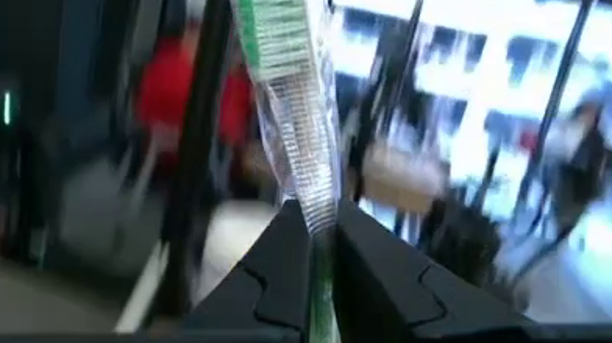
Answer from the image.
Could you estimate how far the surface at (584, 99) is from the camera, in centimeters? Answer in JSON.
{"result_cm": 413.7}
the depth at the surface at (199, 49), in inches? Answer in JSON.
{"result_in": 24.8}
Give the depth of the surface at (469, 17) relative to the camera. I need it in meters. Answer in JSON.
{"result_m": 4.131}
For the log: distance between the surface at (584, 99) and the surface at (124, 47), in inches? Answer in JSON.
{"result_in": 142.6}
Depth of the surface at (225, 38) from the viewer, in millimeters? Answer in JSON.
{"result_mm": 625}
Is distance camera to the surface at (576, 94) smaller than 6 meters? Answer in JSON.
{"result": true}
